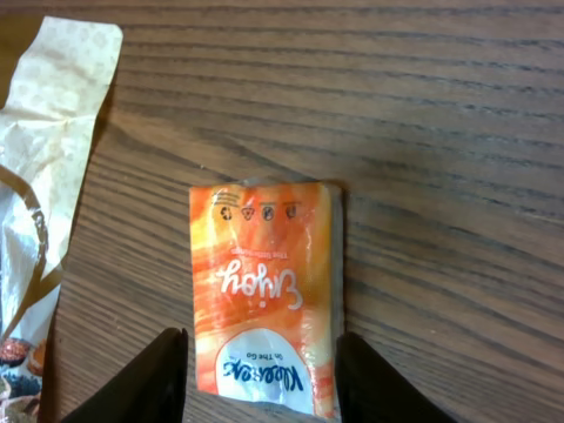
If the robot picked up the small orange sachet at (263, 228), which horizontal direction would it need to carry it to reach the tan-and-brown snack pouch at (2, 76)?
left

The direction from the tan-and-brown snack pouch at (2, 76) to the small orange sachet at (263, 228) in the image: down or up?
down

